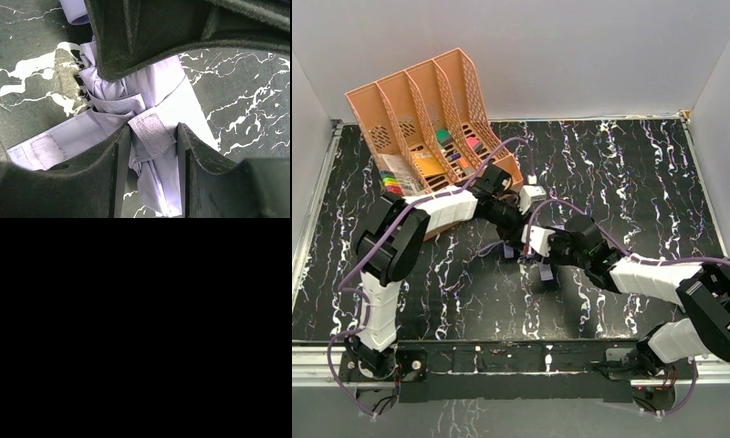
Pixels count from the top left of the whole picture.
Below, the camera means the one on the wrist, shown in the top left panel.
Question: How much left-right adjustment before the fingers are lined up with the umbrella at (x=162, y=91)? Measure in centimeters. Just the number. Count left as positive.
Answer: -0.7

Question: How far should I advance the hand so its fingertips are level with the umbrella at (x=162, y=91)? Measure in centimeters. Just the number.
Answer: 1.3

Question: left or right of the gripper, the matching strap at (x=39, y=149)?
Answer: left

